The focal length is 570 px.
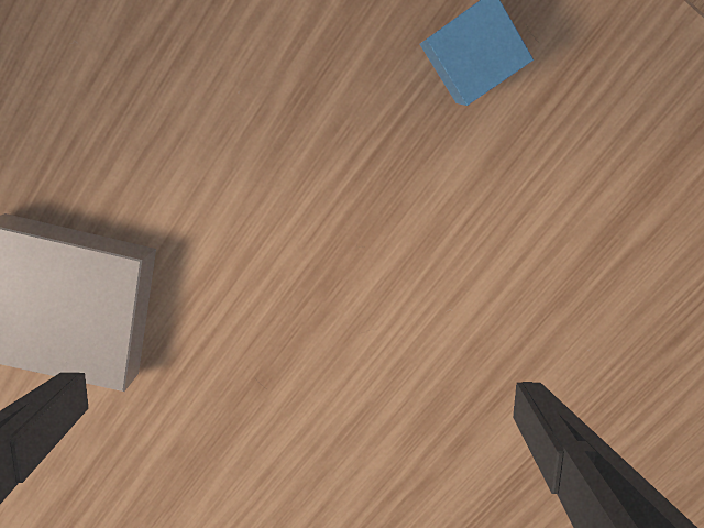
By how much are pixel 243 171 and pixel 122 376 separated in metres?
0.120

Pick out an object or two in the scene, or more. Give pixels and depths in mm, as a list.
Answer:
- cube (476, 51): 227 mm
- box (73, 301): 275 mm

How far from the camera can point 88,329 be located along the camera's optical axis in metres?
0.279

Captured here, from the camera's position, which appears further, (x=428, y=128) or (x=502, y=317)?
(x=502, y=317)

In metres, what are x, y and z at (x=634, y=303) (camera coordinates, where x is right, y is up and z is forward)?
(0.143, -0.020, 0.291)

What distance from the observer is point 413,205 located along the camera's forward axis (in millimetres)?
278

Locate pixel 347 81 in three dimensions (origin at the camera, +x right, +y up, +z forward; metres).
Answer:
(-0.002, 0.083, 0.261)

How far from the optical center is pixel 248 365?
0.306 meters

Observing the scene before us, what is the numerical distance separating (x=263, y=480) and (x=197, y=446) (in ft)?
0.139

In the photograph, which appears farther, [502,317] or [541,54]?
[502,317]

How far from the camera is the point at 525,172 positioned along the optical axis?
27.2 cm

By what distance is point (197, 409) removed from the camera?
31.5 centimetres

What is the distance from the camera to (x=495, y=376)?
305mm

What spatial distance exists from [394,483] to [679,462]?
159 mm

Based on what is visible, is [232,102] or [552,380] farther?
[552,380]

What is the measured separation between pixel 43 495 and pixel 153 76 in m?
0.250

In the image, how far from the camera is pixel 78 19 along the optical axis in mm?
256

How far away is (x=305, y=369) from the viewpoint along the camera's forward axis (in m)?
0.306
